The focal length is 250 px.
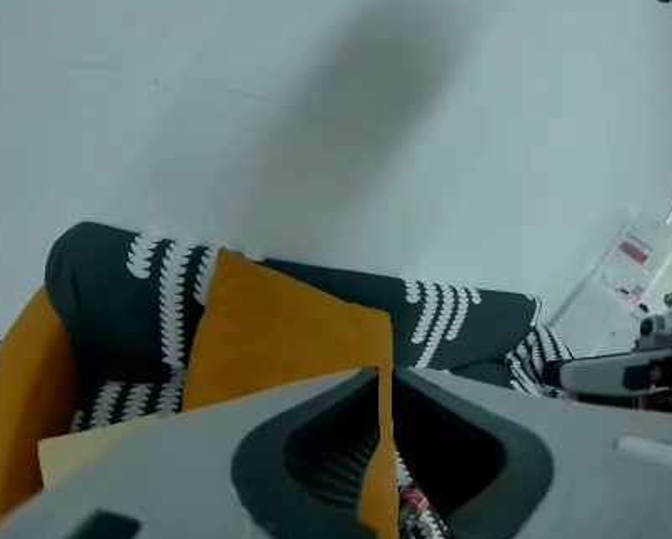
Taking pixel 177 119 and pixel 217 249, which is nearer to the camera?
pixel 177 119

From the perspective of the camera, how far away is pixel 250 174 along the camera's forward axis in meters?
0.440

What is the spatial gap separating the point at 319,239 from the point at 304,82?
30.7 centimetres

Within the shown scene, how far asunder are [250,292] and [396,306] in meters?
0.365

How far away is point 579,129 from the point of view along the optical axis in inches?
19.07

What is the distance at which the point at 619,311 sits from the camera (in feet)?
2.836

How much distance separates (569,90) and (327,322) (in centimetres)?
88.2

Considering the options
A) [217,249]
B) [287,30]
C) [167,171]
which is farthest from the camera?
[217,249]

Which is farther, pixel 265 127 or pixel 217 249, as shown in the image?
pixel 217 249

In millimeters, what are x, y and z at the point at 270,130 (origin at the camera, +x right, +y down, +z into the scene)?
(-120, -234, 401)

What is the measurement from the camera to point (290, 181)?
46.1 cm

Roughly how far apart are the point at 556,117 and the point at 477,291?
61.0 cm

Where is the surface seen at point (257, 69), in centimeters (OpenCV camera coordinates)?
(-14.0, -31.4, 33.6)

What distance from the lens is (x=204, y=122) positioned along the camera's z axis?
370 millimetres

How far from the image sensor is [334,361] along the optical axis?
0.416 meters

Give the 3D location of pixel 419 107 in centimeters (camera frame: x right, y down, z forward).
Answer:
(15.2, -31.8, 41.3)

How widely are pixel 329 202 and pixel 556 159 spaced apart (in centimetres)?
70.5

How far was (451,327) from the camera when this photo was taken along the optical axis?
72.2cm

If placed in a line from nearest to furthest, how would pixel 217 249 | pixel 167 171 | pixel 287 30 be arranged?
pixel 287 30 < pixel 167 171 < pixel 217 249

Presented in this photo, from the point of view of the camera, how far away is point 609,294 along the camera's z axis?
933 mm

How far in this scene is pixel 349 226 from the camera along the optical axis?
1.781ft

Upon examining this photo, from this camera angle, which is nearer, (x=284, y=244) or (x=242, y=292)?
(x=242, y=292)

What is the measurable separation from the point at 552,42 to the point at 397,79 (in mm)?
465
